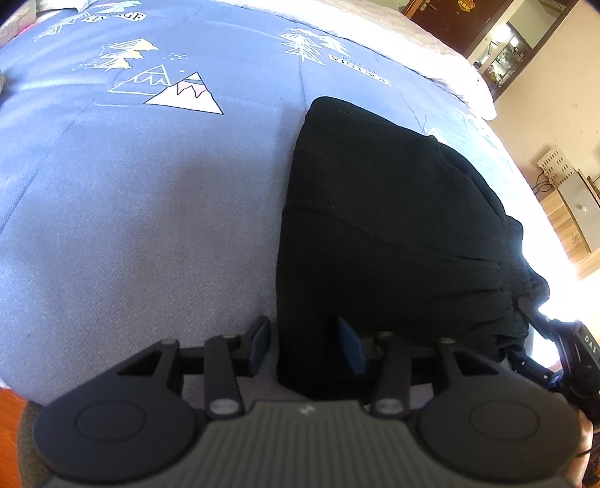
Which is nearest the camera out of point (488, 71) and the blue bedspread seen at (131, 210)?
blue bedspread seen at (131, 210)
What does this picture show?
A gripper is positioned over a bed with a blue patterned sheet, where a piece of black clothing lies folded, with part of another gripper at the right.
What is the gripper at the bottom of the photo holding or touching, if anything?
Black fabric, or close to it
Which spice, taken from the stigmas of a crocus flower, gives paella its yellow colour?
Saffron
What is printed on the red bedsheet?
The bedsheet is blue, not red, and it has mountains, trees and lettering printed on it.
Out of point (360, 134) and point (81, 202), which is closer in?
point (81, 202)
